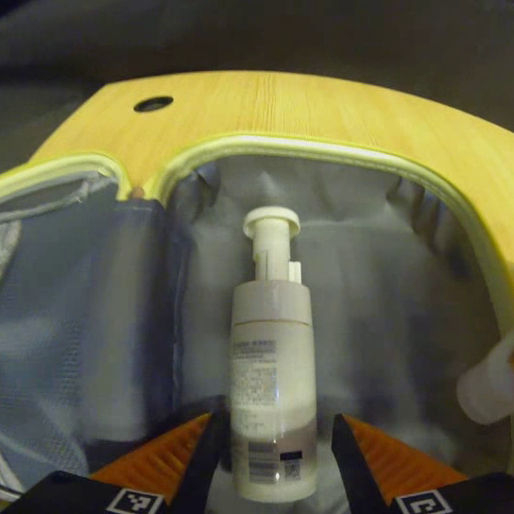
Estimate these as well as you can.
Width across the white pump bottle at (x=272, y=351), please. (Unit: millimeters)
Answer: 45 mm
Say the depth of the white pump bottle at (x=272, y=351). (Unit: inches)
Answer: 5.9 in
